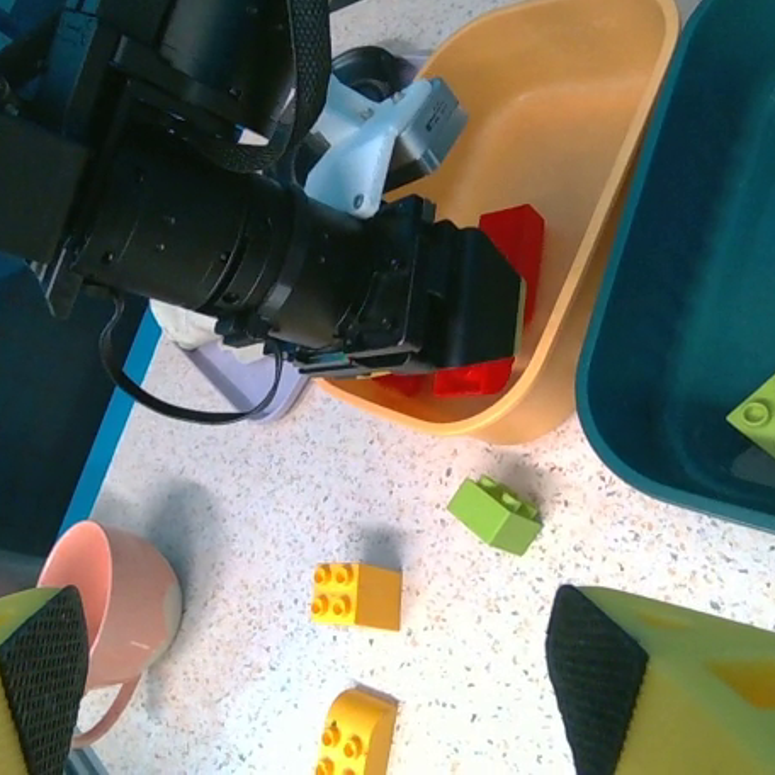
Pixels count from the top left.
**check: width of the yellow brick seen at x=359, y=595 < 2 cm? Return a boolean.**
false

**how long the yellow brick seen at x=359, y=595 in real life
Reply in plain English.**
At its longest, the yellow brick seen at x=359, y=595 measures roughly 4.7 cm.

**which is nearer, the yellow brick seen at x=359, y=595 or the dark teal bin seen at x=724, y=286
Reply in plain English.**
For the yellow brick seen at x=359, y=595 versus the dark teal bin seen at x=724, y=286, closer to the camera is the dark teal bin.

